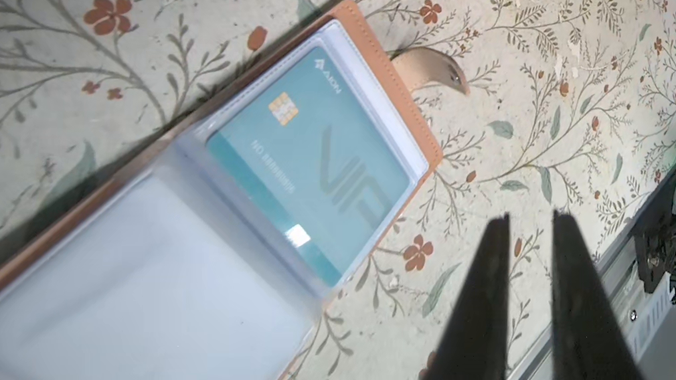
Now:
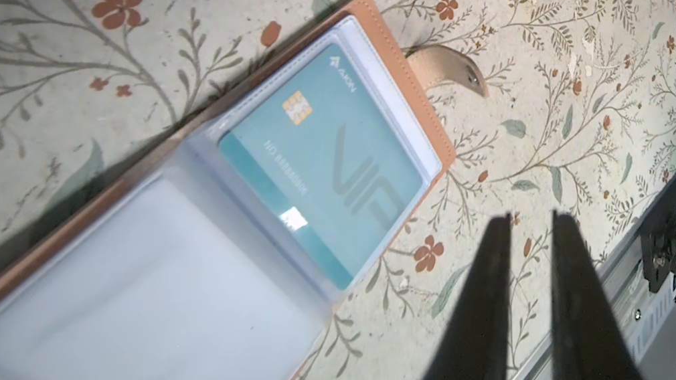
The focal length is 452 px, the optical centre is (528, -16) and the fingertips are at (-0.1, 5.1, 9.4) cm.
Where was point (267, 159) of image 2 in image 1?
[254, 158]
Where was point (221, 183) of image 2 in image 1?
[210, 182]
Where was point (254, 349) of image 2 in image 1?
[244, 346]
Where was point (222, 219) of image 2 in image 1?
[211, 216]
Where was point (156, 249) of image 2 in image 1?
[146, 245]
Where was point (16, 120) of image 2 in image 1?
[11, 122]
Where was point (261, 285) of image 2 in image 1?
[250, 282]
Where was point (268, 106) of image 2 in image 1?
[254, 107]
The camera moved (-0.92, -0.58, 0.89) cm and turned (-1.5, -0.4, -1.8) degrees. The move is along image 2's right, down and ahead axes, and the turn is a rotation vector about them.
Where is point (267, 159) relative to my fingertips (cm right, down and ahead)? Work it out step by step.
Same point in image 1: (254, 158)
Lens distortion: small
With the camera's turn undone = (254, 158) rotated by (1.5, 0.4, 1.8) degrees = (256, 135)
Shift in y = 135 - 159 = -24 px
Pixels from centre = 135 - (-16) = 151 px
Depth = (focal length * move down - pixels from centre * move ahead) / shift = (452 * (-0.58) - 151 * 0.89) / (-24) = (-262.16 - 134.39) / (-24) = -396.55 / (-24) = 16.5 cm
Right of the camera: about -9.6 cm
Down from the camera: about 6.0 cm
From the fingertips = (right, down, depth) - fingertips = (-9.6, 6.0, 16.5) - (-0.1, 5.1, 9.4) = (-9.5, 0.9, 7.1) cm
Between the fingers? no
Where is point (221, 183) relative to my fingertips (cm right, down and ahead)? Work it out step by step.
Same point in image 1: (210, 182)
Lens distortion: small
With the camera's turn undone = (210, 182) rotated by (1.5, 0.4, 1.8) degrees = (212, 157)
Shift in y = 157 - 183 = -26 px
Pixels from centre = 157 - (-16) = 173 px
Depth = (focal length * move down - pixels from centre * move ahead) / shift = (452 * (-0.58) - 173 * 0.89) / (-26) = (-262.16 - 153.97) / (-26) = -416.13 / (-26) = 16.0 cm
Right of the camera: about -10.9 cm
Down from the camera: about 6.6 cm
From the fingertips = (right, down, depth) - fingertips = (-10.9, 6.6, 16.0) - (-0.1, 5.1, 9.4) = (-10.8, 1.5, 6.6) cm
Between the fingers? no
